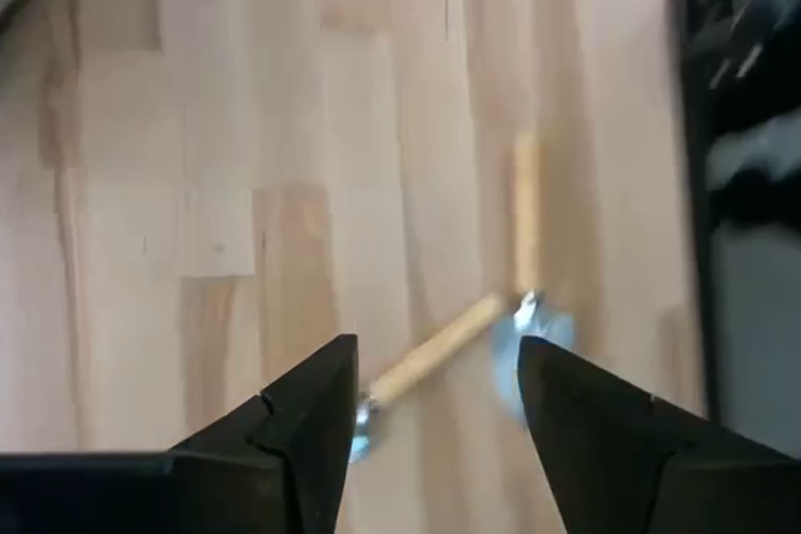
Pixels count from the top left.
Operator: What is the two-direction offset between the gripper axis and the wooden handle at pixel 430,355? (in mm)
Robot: Move 8 mm right and 82 mm down.
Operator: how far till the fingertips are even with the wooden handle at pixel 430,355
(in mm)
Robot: It's 144 mm.
